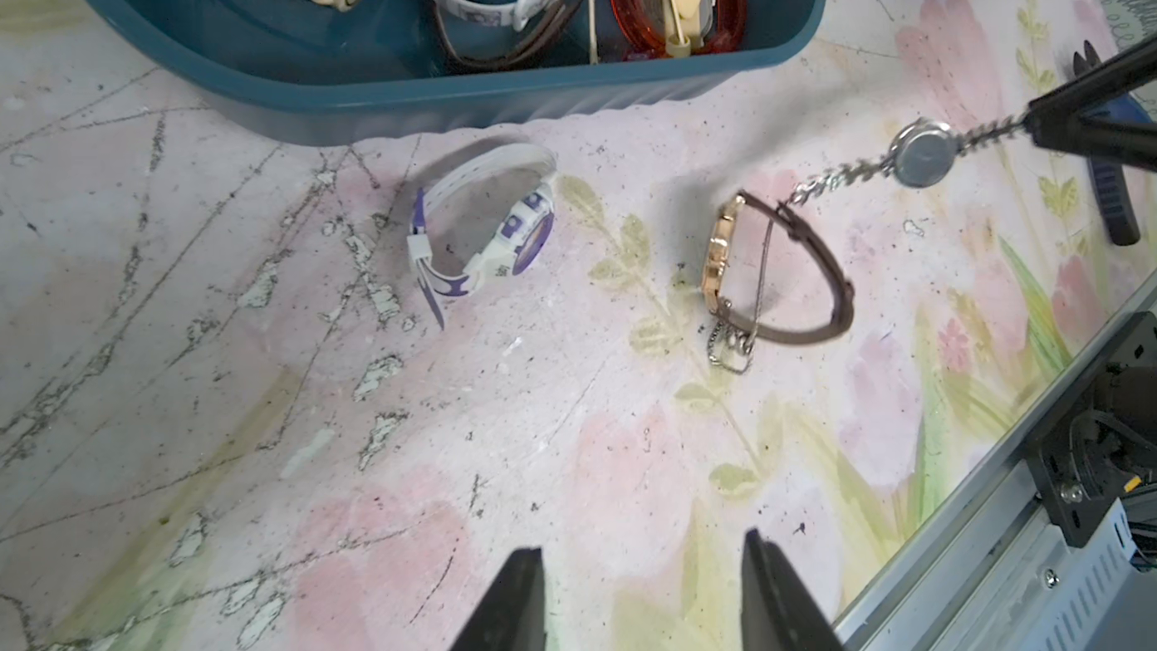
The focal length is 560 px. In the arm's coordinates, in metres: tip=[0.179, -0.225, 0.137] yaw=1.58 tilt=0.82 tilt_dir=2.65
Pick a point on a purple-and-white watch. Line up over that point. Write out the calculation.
Purple-and-white watch: at (515, 246)
Spot straight below the gripper: (487, 485)
Offset right in the picture ~ -0.002 m
Offset up in the picture ~ 0.077 m
Picture right, in the arm's axes = (cos(yaw), sin(yaw)) = (cos(1.58), sin(1.58)) = (-0.009, 1.000)
Picture up, in the arm's axes = (-sin(yaw), cos(yaw)) = (-1.000, -0.009)
Move = offset right * picture right + offset up * picture up = -0.002 * (-0.009, 1.000) + 0.077 * (-1.000, -0.009) = (-0.077, -0.003) m
Target = tip + move = (0.179, -0.225) + (-0.077, -0.003) = (0.102, -0.228) m
Distance to move = sqrt((-0.077)**2 + (-0.003)**2) = 0.077 m
Lined up to begin with (within 0.02 m)? 0.077 >= 0.02, so no
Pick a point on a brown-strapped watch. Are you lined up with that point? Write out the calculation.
Brown-strapped watch: at (736, 332)
Spot straight below the gripper: (487, 485)
Offset right in the picture ~ 0.112 m
Offset up in the picture ~ 0.057 m
Picture right, in the arm's axes = (cos(yaw), sin(yaw)) = (cos(1.58), sin(1.58)) = (-0.009, 1.000)
Picture up, in the arm's axes = (-sin(yaw), cos(yaw)) = (-1.000, -0.009)
Move = offset right * picture right + offset up * picture up = 0.112 * (-0.009, 1.000) + 0.057 * (-1.000, -0.009) = (-0.058, 0.111) m
Target = tip + move = (0.179, -0.225) + (-0.058, 0.111) = (0.121, -0.114) m
Distance to move = sqrt((-0.058)**2 + 0.111**2) = 0.125 m
Lined up (within 0.02 m)? 0.125 >= 0.02, so no
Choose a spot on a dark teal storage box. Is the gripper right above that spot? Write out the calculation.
Dark teal storage box: at (232, 41)
Spot straight below the gripper: (487, 485)
Offset right in the picture ~ -0.094 m
Offset up in the picture ~ 0.138 m
Picture right, in the arm's axes = (cos(yaw), sin(yaw)) = (cos(1.58), sin(1.58)) = (-0.009, 1.000)
Picture up, in the arm's axes = (-sin(yaw), cos(yaw)) = (-1.000, -0.009)
Move = offset right * picture right + offset up * picture up = -0.094 * (-0.009, 1.000) + 0.138 * (-1.000, -0.009) = (-0.137, -0.095) m
Target = tip + move = (0.179, -0.225) + (-0.137, -0.095) = (0.042, -0.320) m
Distance to move = sqrt((-0.137)**2 + (-0.095)**2) = 0.167 m
Lined up (within 0.02 m)? 0.167 >= 0.02, so no
